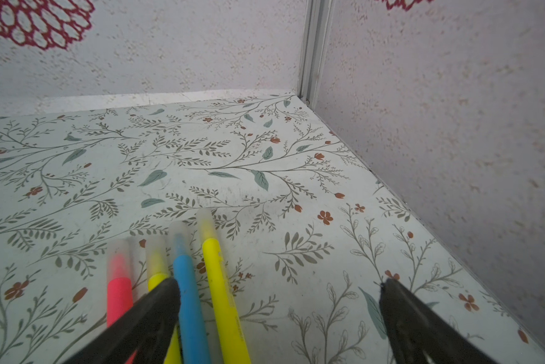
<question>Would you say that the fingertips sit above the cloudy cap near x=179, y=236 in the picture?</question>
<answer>no</answer>
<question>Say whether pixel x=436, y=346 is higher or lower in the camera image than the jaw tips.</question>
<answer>lower</answer>
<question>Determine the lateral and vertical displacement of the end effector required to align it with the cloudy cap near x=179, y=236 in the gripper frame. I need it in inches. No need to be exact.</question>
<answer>left 4 in and down 2 in</answer>
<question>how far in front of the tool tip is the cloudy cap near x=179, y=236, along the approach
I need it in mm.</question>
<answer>approximately 85 mm</answer>
